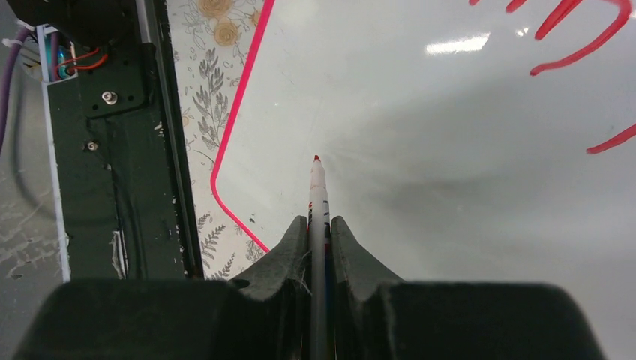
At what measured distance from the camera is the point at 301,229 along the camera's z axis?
0.120 meters

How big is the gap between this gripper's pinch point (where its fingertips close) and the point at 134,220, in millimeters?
263

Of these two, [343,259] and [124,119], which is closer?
[343,259]

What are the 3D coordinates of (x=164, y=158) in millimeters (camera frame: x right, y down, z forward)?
(-161, -26, 333)

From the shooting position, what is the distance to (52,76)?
0.354 meters

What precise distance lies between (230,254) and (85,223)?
15.7cm

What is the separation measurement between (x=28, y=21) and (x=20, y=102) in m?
0.120

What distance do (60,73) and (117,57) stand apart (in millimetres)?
73

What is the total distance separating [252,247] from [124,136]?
0.596ft

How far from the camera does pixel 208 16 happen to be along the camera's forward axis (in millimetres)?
347

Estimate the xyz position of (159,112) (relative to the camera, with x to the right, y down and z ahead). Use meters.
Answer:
(-0.170, -0.075, 0.339)

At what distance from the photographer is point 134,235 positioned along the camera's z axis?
328mm

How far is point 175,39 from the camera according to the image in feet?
1.144

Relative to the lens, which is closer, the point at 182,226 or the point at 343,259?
the point at 343,259

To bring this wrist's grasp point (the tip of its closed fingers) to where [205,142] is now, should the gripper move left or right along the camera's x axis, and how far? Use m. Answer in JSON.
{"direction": "left", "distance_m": 0.118}

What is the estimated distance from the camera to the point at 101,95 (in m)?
0.340

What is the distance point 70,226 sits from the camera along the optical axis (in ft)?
1.088

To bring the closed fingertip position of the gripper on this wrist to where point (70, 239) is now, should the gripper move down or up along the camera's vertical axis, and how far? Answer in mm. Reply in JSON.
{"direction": "down", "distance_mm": 39}

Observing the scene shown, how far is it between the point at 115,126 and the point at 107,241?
0.120 m

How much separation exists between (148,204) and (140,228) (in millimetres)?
26

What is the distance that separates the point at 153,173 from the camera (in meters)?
0.333

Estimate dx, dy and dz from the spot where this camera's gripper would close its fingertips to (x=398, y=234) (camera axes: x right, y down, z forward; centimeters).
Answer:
(4.7, 1.2, 4.4)

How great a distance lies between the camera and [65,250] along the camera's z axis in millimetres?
331

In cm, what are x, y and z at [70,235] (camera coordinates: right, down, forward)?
(-25.8, 5.4, 33.1)
